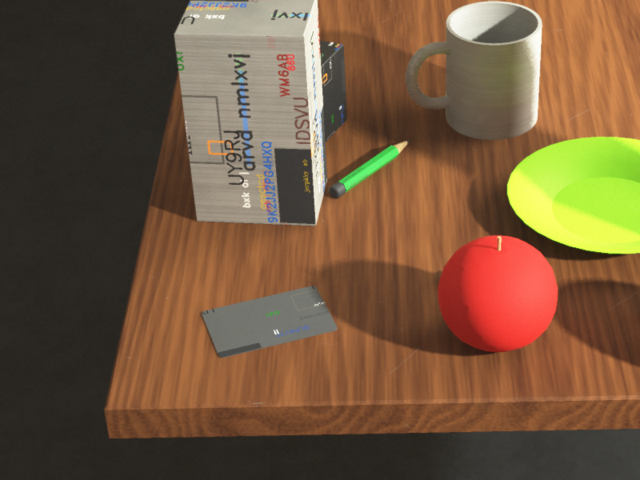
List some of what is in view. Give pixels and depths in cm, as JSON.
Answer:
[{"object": "card", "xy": [268, 322], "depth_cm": 98.6}, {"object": "pencil", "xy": [366, 170], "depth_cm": 112.4}]

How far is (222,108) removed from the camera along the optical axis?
1027mm

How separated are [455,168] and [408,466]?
2.703 ft

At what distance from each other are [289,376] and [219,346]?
5.9 cm

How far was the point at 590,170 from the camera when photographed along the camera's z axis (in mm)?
1111

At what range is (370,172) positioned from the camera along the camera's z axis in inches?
44.33

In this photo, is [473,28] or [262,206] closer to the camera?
[262,206]

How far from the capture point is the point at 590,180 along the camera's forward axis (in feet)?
3.625

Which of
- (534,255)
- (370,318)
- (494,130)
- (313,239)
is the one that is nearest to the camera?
(534,255)

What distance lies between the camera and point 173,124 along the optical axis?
121.4 cm

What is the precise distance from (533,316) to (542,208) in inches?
7.05

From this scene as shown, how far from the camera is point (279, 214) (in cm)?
107.6

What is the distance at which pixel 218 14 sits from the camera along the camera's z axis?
40.02 inches

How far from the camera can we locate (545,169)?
110.4 centimetres

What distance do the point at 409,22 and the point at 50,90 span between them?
5.069 ft

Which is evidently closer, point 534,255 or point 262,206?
point 534,255

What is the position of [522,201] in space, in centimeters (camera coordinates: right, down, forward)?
(15.5, -3.0, 106.5)

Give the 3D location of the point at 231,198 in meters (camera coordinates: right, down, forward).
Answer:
(-0.068, -0.032, 1.074)
